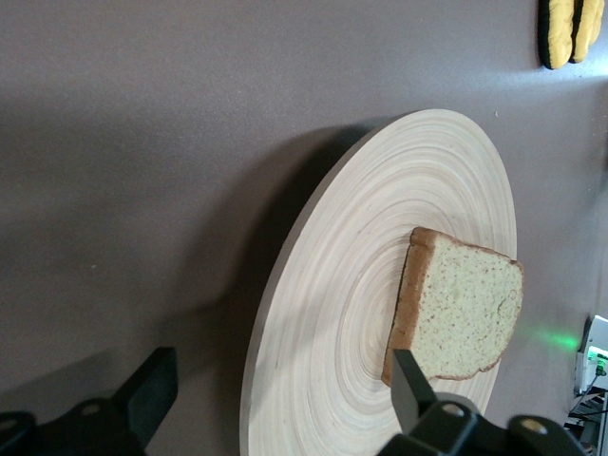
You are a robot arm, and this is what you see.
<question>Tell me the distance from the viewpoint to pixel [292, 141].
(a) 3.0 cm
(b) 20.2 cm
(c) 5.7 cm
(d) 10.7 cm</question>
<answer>b</answer>
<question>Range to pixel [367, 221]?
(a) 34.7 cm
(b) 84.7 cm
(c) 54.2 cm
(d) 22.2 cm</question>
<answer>d</answer>
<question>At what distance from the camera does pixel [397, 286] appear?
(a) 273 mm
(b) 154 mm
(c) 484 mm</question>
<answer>a</answer>
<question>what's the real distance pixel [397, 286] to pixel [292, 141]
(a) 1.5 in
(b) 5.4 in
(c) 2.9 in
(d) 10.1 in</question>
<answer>b</answer>
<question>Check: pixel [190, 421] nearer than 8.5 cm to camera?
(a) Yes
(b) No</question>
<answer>b</answer>
